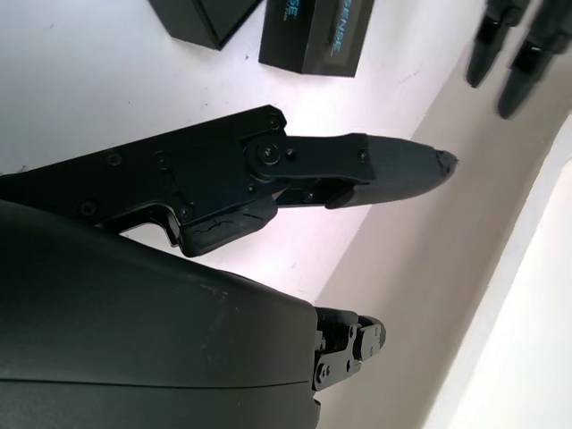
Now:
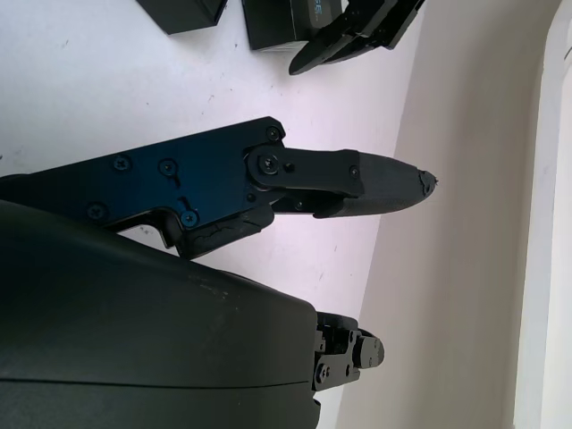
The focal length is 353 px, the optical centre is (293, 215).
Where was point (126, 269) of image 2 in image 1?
on the gripper
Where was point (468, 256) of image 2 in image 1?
[424, 307]
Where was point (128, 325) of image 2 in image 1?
on the gripper
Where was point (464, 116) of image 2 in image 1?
[467, 172]
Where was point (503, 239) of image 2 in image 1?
[461, 302]
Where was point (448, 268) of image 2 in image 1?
[401, 312]
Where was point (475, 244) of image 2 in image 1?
[434, 298]
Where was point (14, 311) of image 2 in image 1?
on the gripper
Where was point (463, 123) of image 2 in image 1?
[464, 179]
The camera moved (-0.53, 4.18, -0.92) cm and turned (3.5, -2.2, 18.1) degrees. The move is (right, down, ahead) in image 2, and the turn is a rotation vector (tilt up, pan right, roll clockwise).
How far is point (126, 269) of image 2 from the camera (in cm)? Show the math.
Same point in image 1: it moves with the camera, so can't triangulate
Depth by eye ~ 5.7 cm
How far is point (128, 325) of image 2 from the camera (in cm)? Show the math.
Same point in image 1: it moves with the camera, so can't triangulate
Depth by eye ~ 5.6 cm
